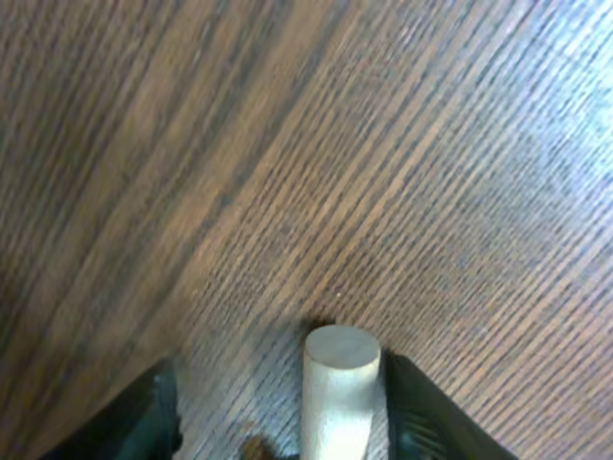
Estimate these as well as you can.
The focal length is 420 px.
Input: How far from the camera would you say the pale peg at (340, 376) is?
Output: I'd say 8.1 centimetres.
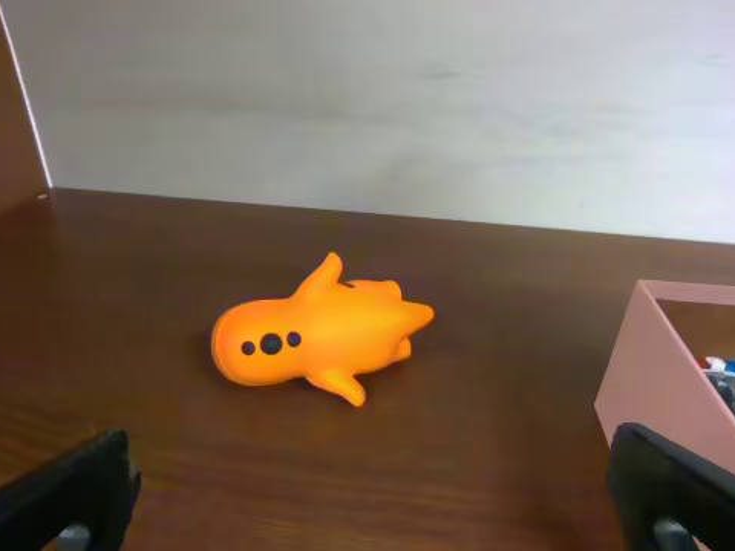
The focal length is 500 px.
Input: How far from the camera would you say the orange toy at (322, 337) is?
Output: I'd say 32.3 centimetres.
